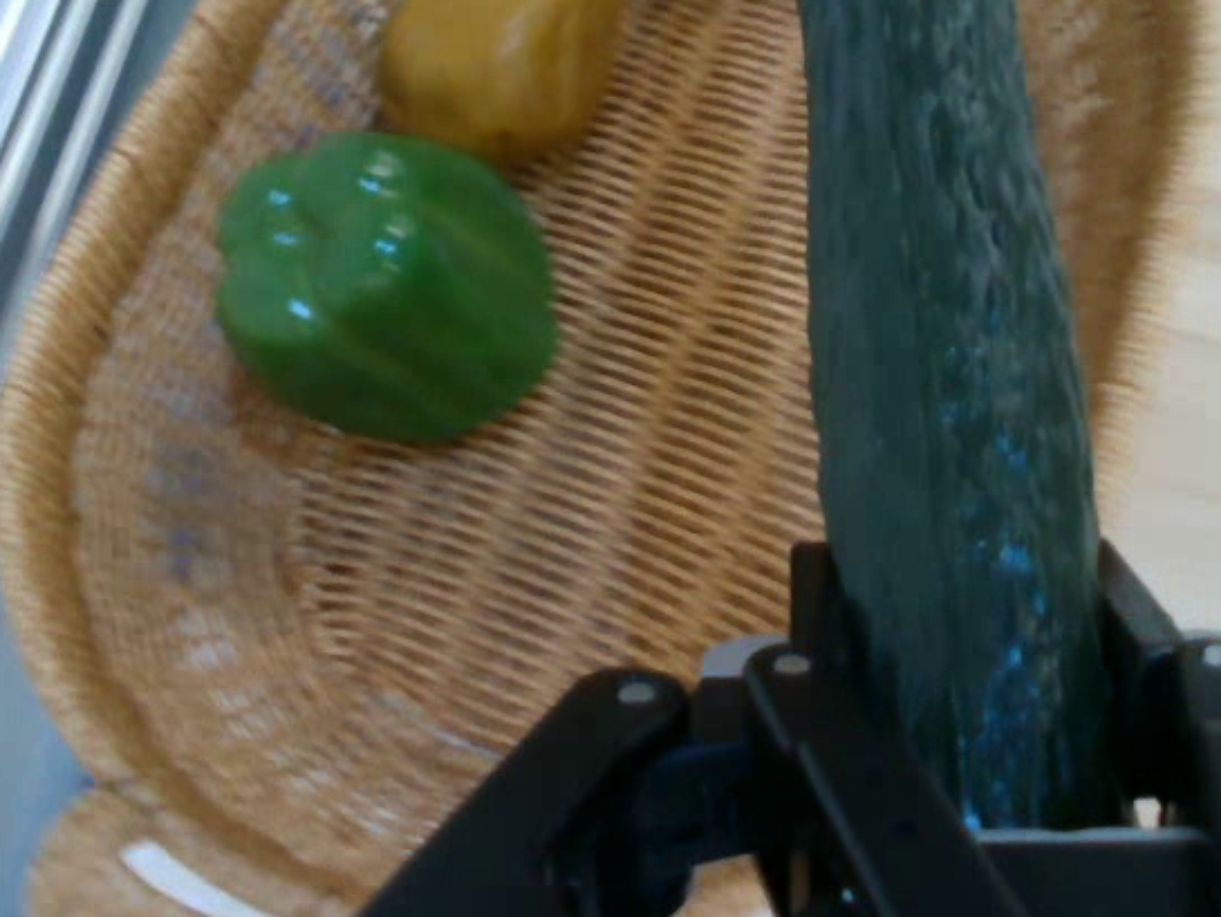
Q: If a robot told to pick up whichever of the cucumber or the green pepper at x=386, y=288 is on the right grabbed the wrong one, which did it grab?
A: the green pepper
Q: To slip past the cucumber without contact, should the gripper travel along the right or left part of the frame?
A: left
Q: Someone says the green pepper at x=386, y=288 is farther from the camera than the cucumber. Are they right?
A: yes
